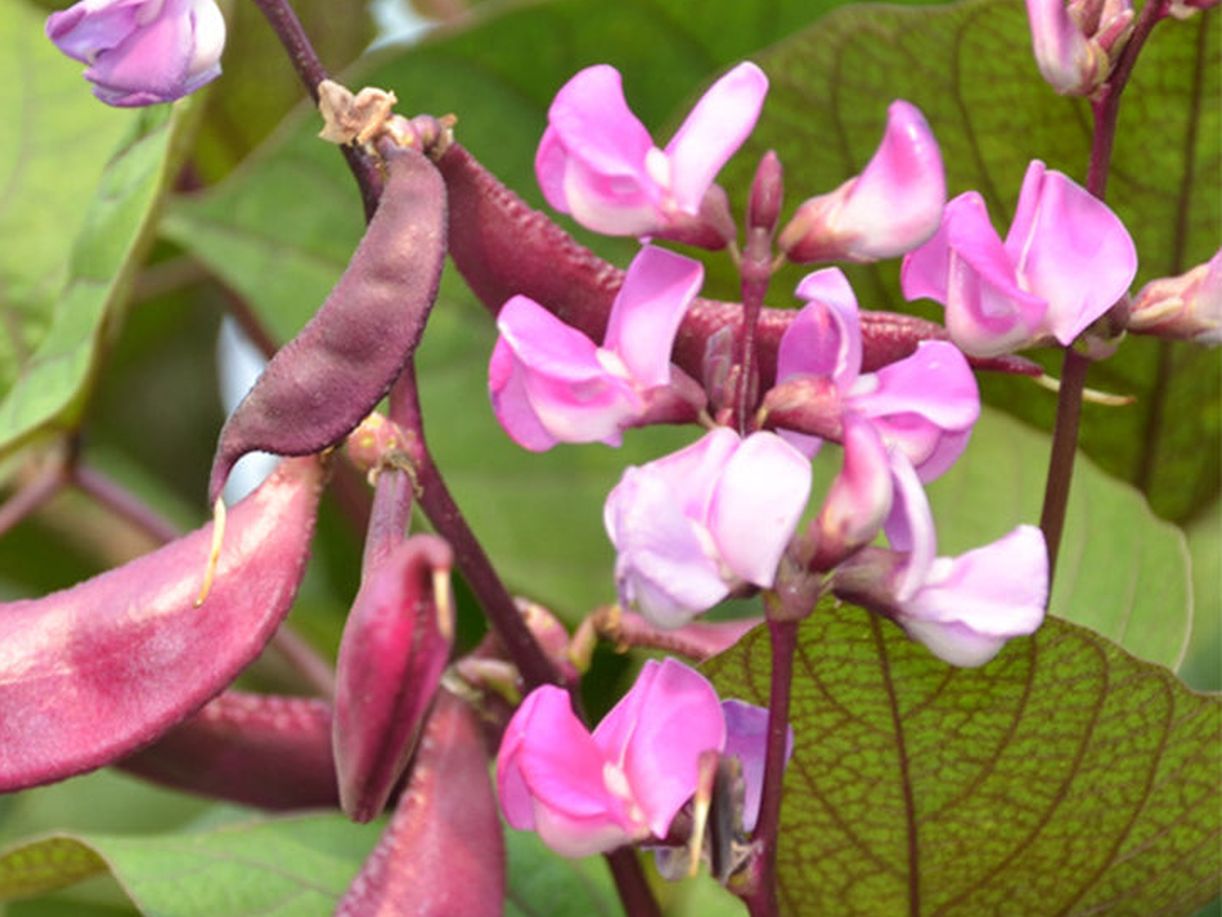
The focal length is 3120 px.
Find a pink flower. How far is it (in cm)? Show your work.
Location: (621, 761)
Edges: (499, 794), (766, 717)
Size in the image = sqrt((766 - 499)^2 + (794 - 717)^2) = 278 px
Real size ≈ 2.6 cm
Depth = focal length * real size / size in the image = 3120 * 2.6 / 278 = 29.2 cm
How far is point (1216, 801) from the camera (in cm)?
31.7
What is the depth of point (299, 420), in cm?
29.3
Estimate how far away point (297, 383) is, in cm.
29.3
